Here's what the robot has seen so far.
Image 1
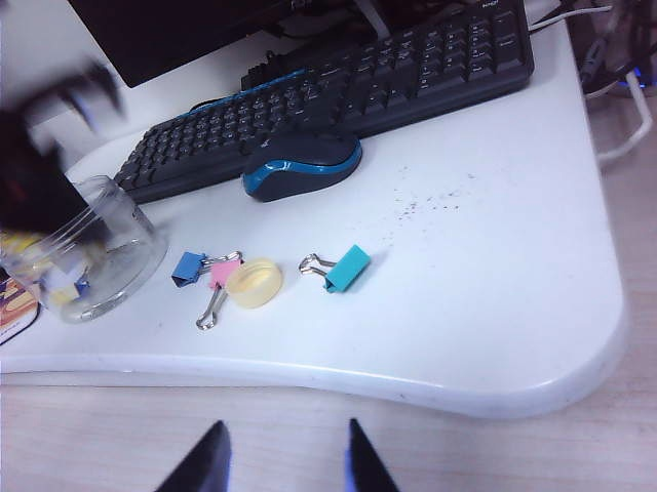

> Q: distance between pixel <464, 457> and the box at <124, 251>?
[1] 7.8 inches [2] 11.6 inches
[2] 11.6 inches
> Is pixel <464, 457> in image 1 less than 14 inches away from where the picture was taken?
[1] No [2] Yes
[2] Yes
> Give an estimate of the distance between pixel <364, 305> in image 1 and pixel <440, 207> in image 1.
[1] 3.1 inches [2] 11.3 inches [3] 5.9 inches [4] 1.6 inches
[1] 3.1 inches
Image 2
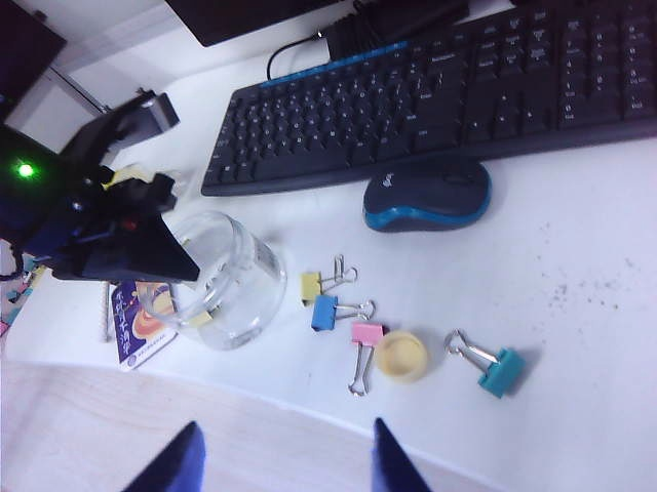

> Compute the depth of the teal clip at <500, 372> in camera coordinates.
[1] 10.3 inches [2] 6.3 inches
[1] 10.3 inches
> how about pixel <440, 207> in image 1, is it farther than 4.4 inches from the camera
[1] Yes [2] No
[1] Yes
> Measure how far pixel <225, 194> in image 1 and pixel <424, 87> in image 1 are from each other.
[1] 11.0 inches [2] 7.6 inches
[2] 7.6 inches
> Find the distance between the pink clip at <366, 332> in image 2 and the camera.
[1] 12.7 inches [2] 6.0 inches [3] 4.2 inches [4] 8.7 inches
[1] 12.7 inches
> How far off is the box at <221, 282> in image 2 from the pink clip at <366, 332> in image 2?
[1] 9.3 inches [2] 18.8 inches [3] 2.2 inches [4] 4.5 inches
[4] 4.5 inches
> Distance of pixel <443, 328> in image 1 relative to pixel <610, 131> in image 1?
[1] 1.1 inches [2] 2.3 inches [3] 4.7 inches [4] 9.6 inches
[4] 9.6 inches
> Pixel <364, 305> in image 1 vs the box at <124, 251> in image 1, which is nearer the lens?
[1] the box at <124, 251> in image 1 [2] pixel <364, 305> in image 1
[2] pixel <364, 305> in image 1
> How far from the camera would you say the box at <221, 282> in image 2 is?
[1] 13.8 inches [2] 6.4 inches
[1] 13.8 inches
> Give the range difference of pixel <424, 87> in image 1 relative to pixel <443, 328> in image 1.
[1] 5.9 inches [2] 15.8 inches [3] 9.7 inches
[1] 5.9 inches
